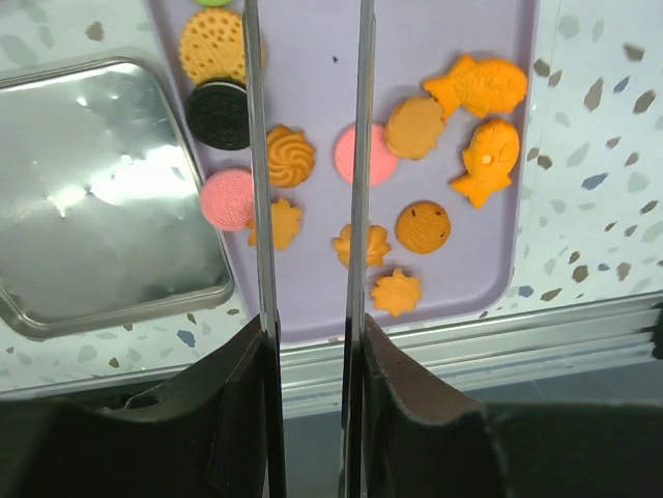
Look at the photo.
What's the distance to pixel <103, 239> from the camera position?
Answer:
297mm
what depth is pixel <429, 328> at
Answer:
372mm
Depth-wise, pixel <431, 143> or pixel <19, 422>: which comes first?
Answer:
pixel <19, 422>
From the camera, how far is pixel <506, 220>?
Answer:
314mm
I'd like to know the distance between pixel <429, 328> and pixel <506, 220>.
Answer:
121mm
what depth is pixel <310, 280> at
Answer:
330mm
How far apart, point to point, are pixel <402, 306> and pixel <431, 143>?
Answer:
135mm
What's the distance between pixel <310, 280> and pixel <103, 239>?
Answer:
159mm
